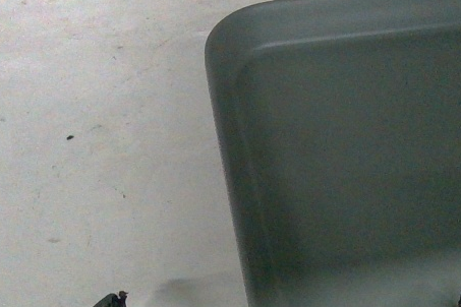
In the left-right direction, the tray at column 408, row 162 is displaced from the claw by 4 cm to the right.
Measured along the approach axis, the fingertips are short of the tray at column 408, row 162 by 5 cm.
